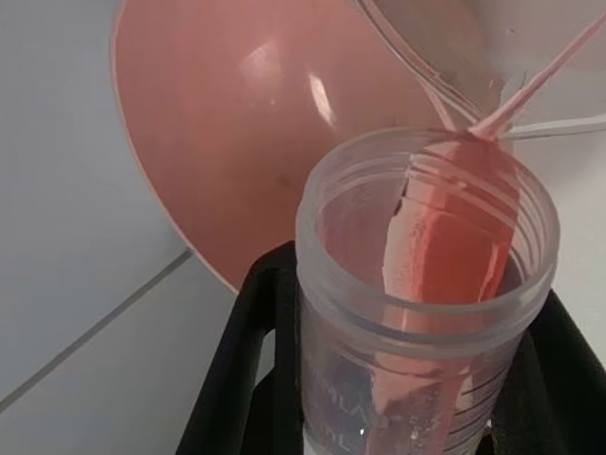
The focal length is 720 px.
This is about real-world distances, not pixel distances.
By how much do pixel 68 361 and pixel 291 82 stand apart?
0.242 meters

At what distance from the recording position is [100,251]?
15.75 inches

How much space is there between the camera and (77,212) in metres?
0.371

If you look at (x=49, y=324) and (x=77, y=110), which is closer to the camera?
(x=77, y=110)

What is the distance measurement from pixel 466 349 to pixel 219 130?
0.219m

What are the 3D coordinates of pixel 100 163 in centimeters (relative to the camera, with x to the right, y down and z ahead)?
(-10.2, -3.2, 36.8)

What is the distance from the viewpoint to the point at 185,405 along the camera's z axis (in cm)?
65.0

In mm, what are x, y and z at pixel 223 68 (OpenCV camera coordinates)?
(-29, -58, 271)

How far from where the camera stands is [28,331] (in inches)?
14.89

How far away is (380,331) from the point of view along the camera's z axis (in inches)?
3.59

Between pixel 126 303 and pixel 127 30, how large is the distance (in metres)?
0.238

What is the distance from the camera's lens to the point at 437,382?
9.5 cm

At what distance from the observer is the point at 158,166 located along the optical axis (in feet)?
0.939

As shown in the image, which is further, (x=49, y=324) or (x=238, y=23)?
(x=49, y=324)

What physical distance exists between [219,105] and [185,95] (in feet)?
0.049

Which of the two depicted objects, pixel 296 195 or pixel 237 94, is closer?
pixel 237 94

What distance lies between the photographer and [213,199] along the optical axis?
299mm

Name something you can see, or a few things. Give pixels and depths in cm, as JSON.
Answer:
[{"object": "pink bowl", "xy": [228, 116], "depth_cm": 29.4}]
